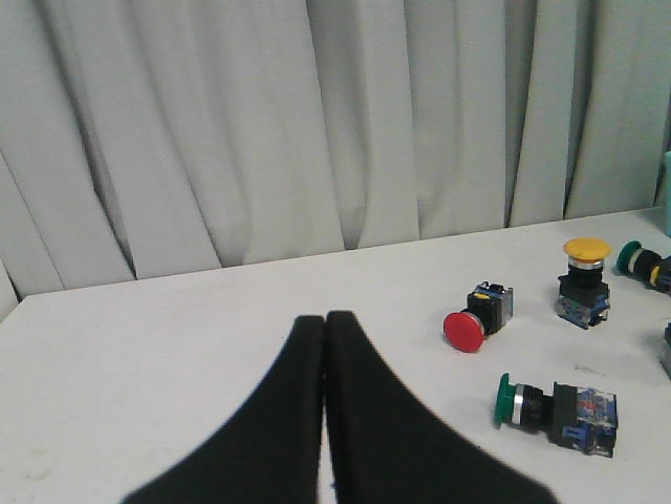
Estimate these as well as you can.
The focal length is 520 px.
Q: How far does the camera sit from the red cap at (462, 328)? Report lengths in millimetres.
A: 440 millimetres.
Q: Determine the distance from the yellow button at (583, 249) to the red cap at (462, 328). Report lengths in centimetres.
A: 12.6 centimetres.
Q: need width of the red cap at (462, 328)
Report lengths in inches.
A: 1.3 inches.
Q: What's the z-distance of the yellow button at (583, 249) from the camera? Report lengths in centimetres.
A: 45.1 centimetres.
